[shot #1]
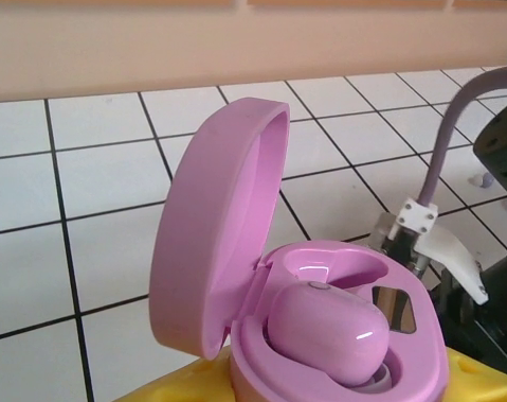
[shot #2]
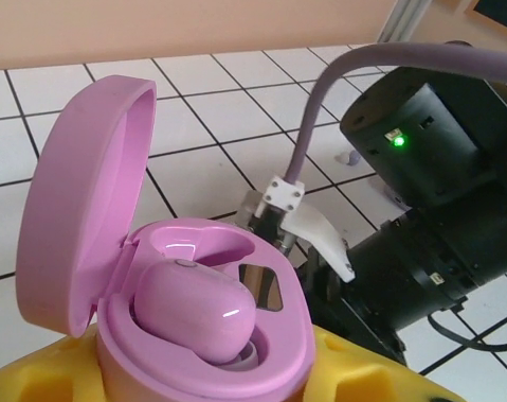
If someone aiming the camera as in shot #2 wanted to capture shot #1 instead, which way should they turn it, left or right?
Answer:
left
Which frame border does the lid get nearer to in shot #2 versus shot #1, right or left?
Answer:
left
